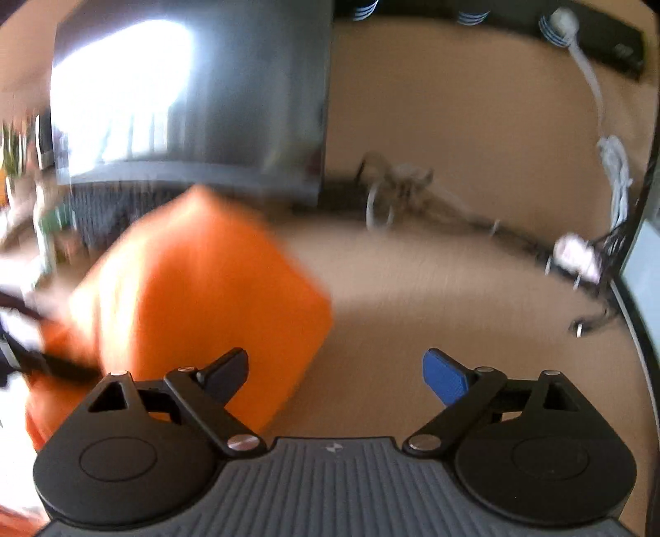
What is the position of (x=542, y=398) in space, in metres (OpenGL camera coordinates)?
(0.056, -0.032, -0.065)

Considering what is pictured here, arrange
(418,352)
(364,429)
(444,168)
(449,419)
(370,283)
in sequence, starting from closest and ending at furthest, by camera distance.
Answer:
(449,419)
(364,429)
(418,352)
(370,283)
(444,168)

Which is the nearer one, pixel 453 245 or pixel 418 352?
pixel 418 352

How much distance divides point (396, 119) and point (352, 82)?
87 millimetres

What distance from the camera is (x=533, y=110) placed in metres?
0.311

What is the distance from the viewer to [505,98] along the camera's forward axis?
31.9 centimetres

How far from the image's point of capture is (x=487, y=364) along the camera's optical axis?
0.237 m

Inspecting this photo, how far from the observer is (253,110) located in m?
0.278

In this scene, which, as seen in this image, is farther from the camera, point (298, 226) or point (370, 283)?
point (298, 226)

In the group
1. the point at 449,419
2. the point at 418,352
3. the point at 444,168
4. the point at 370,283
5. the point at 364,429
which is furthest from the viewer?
the point at 444,168

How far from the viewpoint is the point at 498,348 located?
0.252 meters

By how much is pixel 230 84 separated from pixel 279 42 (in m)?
0.075

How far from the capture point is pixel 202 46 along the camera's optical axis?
0.838ft

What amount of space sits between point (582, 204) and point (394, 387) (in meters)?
0.401

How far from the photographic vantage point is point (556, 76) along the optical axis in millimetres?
264

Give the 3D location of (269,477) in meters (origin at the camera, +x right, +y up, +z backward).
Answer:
(-0.012, -0.035, -0.046)

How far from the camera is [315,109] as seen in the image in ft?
0.839

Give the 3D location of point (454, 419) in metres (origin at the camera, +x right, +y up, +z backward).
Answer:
(0.028, -0.033, -0.064)

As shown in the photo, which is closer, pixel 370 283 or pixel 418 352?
pixel 418 352

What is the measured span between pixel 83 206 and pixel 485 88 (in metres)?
0.652

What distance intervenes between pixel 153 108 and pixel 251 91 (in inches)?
6.95

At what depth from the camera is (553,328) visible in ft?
0.875

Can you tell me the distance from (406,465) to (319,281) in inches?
11.28
